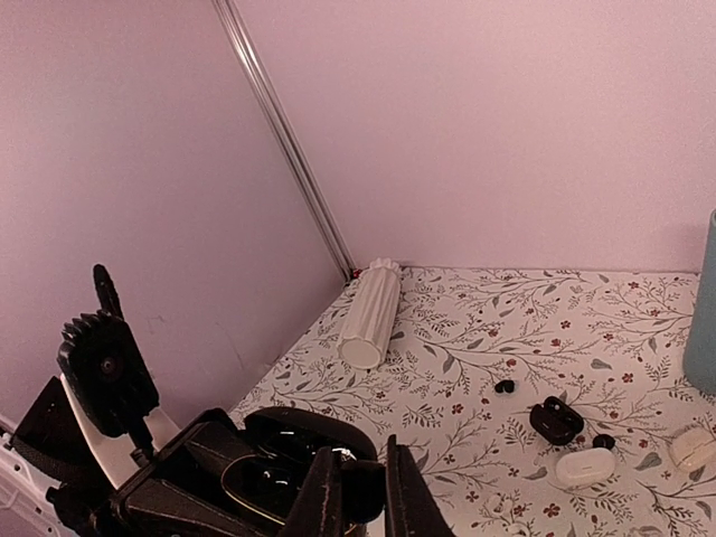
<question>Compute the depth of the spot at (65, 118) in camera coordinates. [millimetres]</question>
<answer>474</answer>
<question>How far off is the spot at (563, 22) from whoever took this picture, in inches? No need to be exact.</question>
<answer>16</answer>
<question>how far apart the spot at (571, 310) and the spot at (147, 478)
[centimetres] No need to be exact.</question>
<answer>59</answer>
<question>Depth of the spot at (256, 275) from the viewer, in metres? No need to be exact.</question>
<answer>0.79</answer>
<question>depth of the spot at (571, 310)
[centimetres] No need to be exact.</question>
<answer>54</answer>
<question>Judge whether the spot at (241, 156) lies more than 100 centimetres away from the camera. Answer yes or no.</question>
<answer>no</answer>
